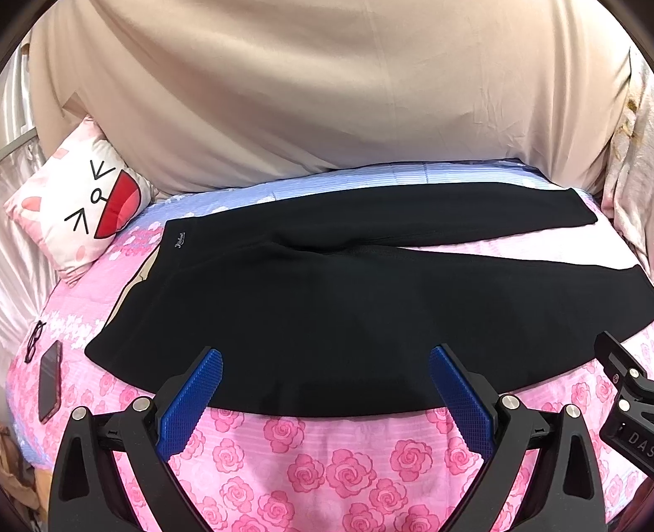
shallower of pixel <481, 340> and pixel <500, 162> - pixel <481, 340>
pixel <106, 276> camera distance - 406 mm
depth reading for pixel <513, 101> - 321 mm
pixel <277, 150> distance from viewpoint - 487 mm
